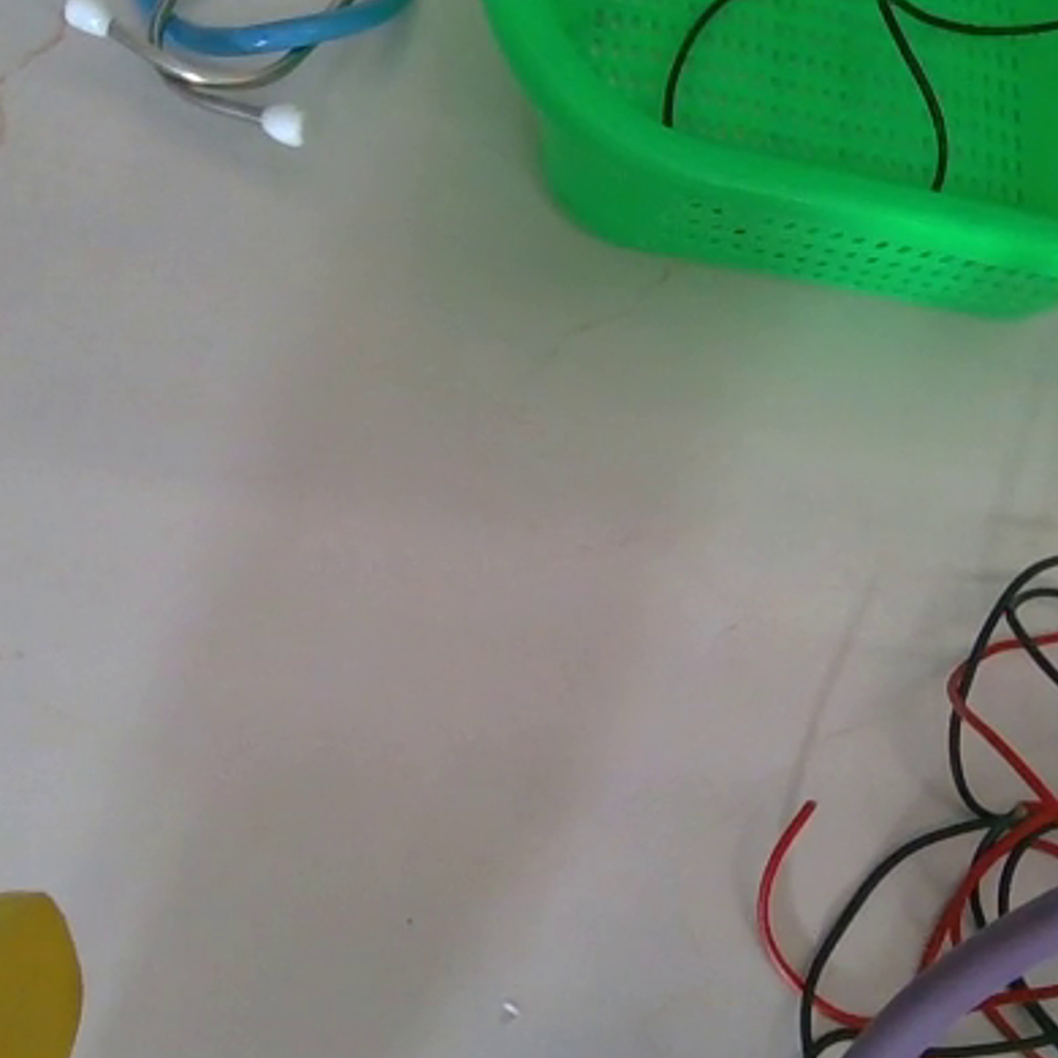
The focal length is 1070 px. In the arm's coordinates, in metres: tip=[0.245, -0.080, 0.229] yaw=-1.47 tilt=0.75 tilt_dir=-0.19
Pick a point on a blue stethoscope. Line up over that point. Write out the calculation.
Blue stethoscope: at (261, 36)
Going straight down, the gripper lands at: (377, 877)
Error right in the picture ≈ -0.045 m
Error up in the picture ≈ 0.244 m
Picture right, in the arm's axes = (cos(yaw), sin(yaw)) = (cos(-1.47), sin(-1.47)) = (0.101, -0.995)
Picture up, in the arm's axes = (-sin(yaw), cos(yaw)) = (0.995, 0.101)
Move = error right · picture right + error up · picture up = -0.045 · (0.101, -0.995) + 0.244 · (0.995, 0.101) = (0.238, 0.069) m
Goal = tip + move = (0.245, -0.080) + (0.238, 0.069) = (0.483, -0.011) m
Length of the move = √(0.238² + 0.069²) = 0.248 m
Lined up before moving (within 0.02 m)? 0.248 ≥ 0.02, so no
